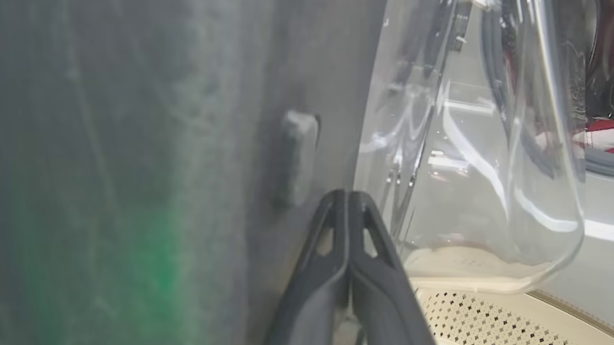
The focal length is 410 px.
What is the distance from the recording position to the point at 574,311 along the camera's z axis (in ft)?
1.569

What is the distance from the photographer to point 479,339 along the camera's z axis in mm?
555

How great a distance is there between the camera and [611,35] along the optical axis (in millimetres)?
620

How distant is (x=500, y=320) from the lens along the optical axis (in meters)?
0.535

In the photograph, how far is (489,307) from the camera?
0.538 metres
